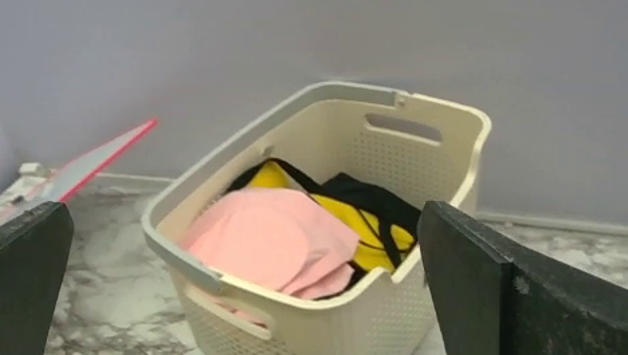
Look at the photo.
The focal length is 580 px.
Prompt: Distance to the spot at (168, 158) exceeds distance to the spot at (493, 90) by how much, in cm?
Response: 23.1 centimetres

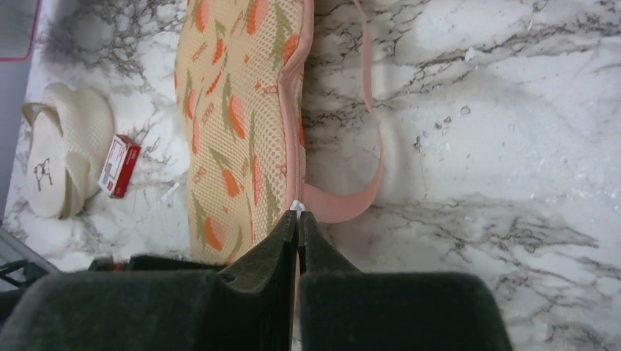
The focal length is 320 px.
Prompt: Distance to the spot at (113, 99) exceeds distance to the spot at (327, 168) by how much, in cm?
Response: 16.8 centimetres

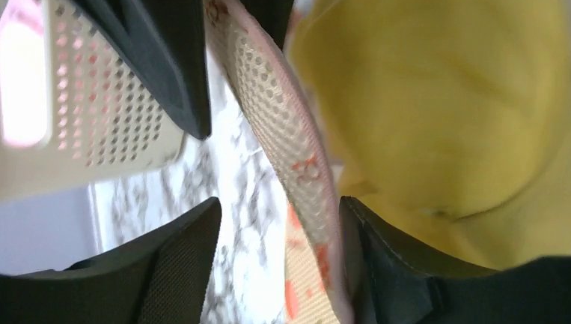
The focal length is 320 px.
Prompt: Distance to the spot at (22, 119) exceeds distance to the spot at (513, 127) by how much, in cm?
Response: 8.6 centimetres

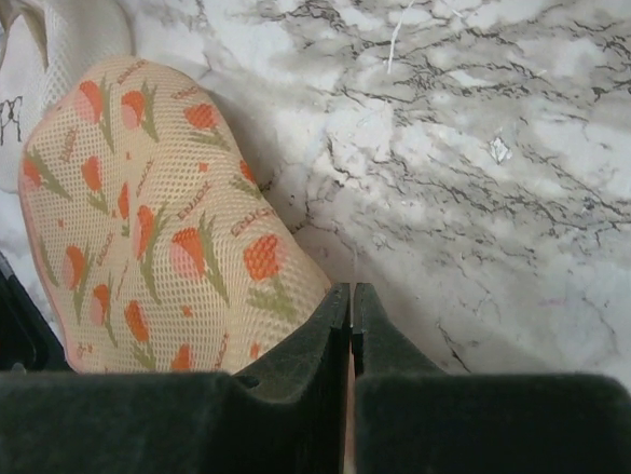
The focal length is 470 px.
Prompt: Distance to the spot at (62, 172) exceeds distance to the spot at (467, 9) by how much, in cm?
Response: 4.6 centimetres

